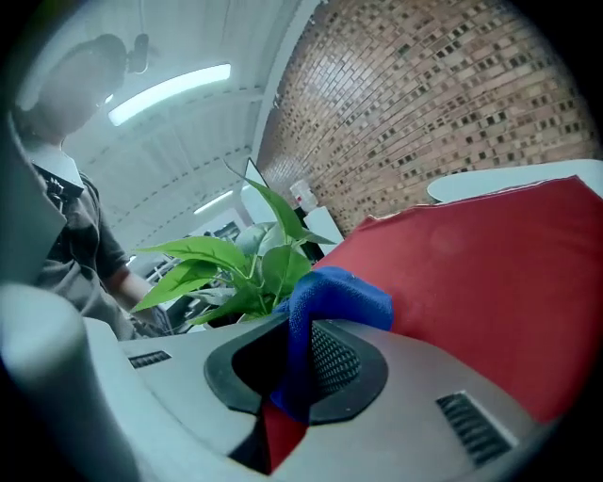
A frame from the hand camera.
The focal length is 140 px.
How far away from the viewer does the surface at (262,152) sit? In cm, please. 282.9 cm
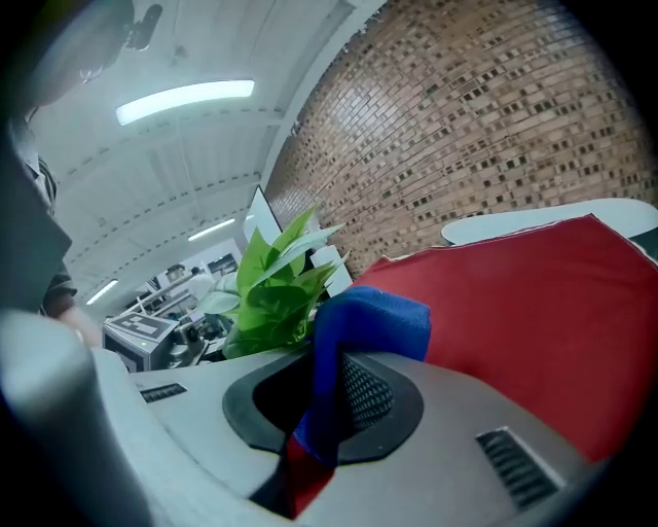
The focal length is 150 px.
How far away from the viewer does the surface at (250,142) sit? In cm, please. 226.1 cm
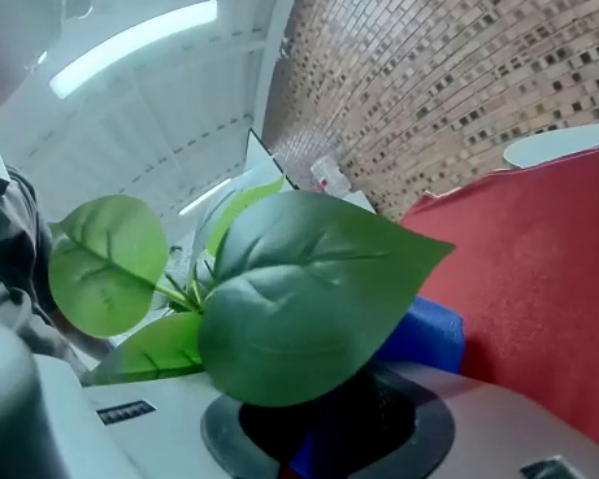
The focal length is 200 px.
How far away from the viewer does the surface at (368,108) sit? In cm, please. 143.1 cm
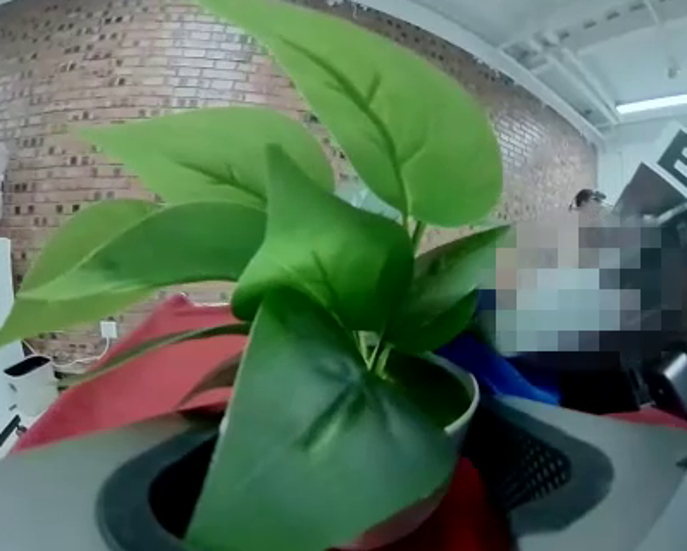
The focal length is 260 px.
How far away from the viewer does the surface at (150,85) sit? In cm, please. 112.5 cm
